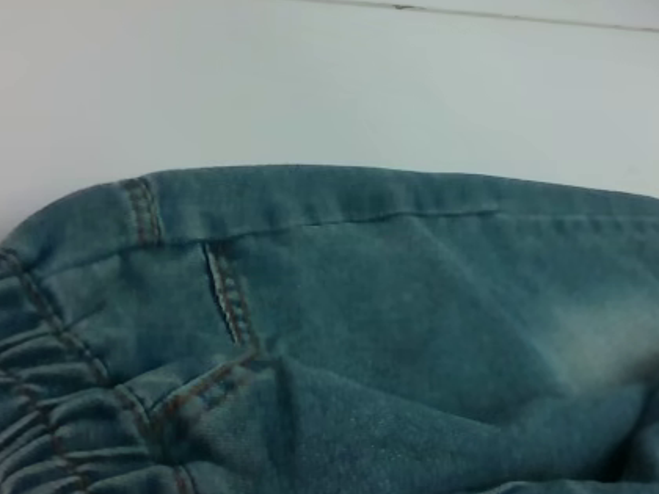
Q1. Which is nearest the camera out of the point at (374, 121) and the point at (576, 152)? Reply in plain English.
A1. The point at (374, 121) is the nearer one.

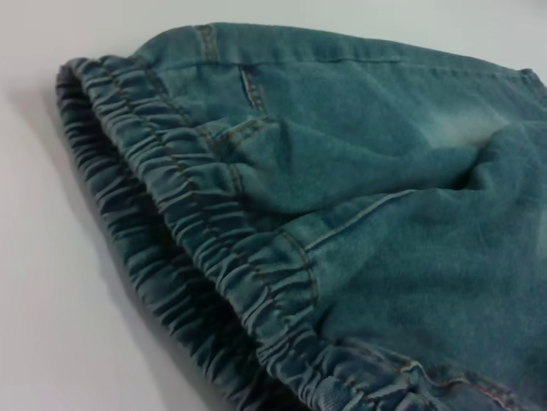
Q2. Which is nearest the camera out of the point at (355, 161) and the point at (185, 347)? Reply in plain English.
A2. The point at (185, 347) is the nearer one.

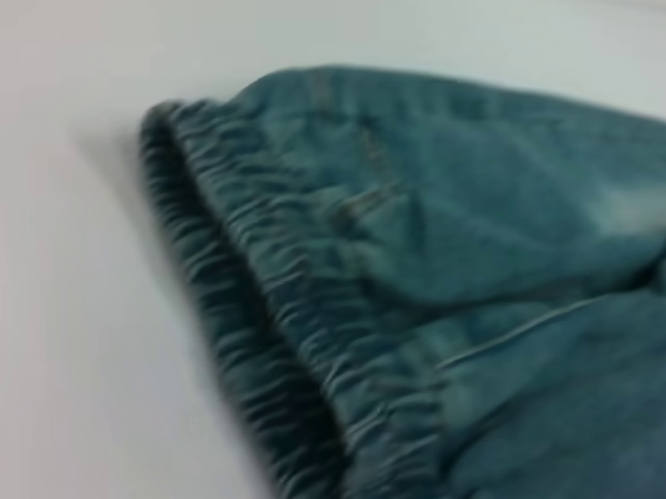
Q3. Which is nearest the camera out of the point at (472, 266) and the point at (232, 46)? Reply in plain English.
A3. The point at (472, 266) is the nearer one.

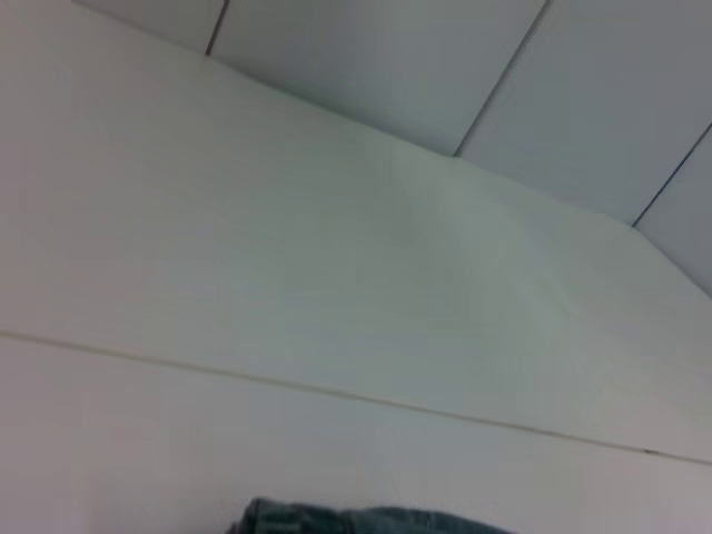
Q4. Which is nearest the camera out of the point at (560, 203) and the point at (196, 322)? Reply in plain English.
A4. The point at (196, 322) is the nearer one.

